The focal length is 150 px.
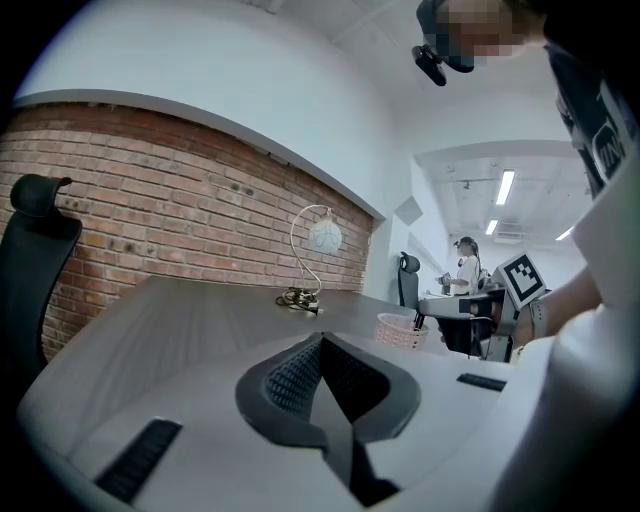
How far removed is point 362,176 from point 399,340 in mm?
1081

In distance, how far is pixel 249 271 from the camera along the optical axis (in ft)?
2.253

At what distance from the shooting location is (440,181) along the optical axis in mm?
2489

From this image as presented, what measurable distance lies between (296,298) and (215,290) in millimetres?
308

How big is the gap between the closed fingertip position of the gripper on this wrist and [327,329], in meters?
0.318

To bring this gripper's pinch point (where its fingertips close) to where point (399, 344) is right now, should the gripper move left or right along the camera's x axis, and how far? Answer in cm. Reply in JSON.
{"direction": "right", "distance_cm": 11.0}

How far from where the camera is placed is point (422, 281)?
2749 mm

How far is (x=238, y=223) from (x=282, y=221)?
0.751 ft

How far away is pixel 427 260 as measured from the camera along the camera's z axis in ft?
9.116

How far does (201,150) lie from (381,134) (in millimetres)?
1504

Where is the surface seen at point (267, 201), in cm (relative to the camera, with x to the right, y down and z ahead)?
(-26.4, -27.9, 72.2)

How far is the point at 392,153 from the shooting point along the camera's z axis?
1265 mm

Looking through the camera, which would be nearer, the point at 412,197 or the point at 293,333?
the point at 293,333

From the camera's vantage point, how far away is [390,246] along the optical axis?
1.199 metres

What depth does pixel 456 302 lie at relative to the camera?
0.556 ft

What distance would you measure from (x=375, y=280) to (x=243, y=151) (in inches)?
50.24

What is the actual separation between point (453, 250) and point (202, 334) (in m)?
6.723

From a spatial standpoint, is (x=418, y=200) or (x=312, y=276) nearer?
(x=312, y=276)

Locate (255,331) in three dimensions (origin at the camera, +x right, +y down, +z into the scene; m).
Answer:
(-0.141, 0.167, 0.300)

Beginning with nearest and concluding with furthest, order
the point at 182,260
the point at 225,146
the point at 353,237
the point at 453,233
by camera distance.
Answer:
the point at 182,260
the point at 225,146
the point at 353,237
the point at 453,233

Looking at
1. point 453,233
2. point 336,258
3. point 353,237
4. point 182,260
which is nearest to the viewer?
point 182,260

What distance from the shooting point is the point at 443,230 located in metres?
3.646

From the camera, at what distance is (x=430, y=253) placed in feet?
8.071

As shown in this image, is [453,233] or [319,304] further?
[453,233]

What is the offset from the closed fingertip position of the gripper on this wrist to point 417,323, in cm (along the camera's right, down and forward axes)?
(15.1, 5.6, 9.7)

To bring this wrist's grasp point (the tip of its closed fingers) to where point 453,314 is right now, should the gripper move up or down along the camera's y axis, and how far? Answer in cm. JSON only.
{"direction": "down", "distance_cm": 3.1}

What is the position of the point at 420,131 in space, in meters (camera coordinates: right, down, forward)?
(1.067, -1.318, 1.141)
